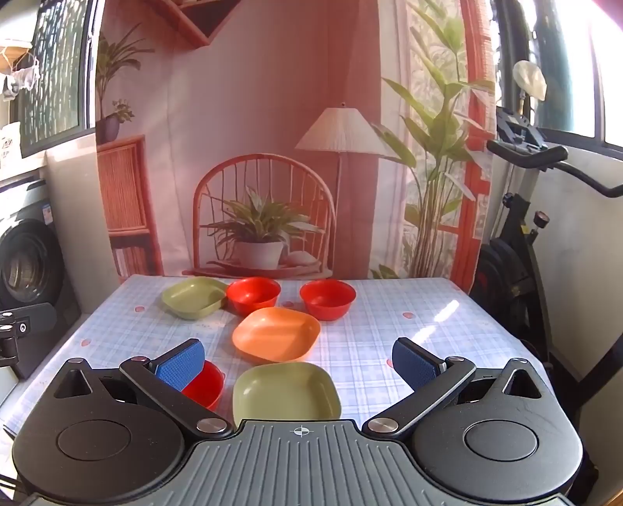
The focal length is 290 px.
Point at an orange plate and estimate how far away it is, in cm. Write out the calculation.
Pixel: (273, 334)
Edge pixels: (238, 326), (313, 344)
Size in the image = sqrt((313 - 238)^2 + (344 - 326)^2) = 77 px
Actual size ≈ 14.3 cm
Depth = focal length * actual size / size in the image = 290 * 14.3 / 77 = 53.9 cm
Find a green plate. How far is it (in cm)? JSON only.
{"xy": [293, 390], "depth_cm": 41.7}
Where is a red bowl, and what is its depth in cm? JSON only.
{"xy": [249, 294], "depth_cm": 65.1}
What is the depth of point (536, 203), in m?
0.67
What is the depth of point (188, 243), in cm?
83.9
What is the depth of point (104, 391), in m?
0.06
